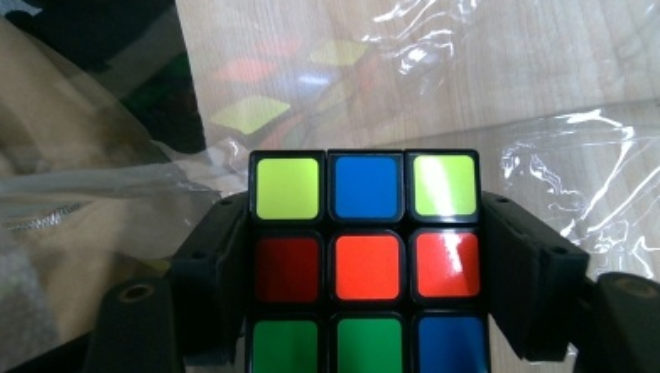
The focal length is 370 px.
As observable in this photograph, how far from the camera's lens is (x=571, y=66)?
7.11 inches

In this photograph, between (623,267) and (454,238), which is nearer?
(454,238)

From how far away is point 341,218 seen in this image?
0.089 m

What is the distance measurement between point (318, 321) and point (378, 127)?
132 mm

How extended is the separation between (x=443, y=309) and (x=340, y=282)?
2.5cm

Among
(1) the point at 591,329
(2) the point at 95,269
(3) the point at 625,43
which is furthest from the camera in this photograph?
(2) the point at 95,269

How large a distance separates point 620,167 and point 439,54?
10.7cm

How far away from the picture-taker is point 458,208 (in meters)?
0.090

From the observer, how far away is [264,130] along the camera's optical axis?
0.675 feet

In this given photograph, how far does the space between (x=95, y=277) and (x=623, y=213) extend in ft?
0.949

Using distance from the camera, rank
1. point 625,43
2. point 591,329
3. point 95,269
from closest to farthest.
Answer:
point 591,329
point 625,43
point 95,269

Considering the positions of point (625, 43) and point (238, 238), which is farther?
point (625, 43)

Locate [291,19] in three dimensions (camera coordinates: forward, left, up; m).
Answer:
(0.197, 0.021, 0.090)

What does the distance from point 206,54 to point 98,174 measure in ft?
0.329

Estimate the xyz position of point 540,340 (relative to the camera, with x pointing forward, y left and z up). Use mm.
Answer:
(72, -42, -30)

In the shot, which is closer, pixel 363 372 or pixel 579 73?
pixel 363 372

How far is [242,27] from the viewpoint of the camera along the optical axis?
0.201 meters

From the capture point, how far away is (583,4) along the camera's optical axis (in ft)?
0.579

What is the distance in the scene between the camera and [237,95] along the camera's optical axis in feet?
0.674

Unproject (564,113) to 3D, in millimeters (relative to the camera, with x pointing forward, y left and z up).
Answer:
(184, -118, 36)

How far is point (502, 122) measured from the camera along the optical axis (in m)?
0.188

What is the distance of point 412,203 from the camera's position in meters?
0.090

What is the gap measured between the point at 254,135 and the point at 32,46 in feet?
0.524
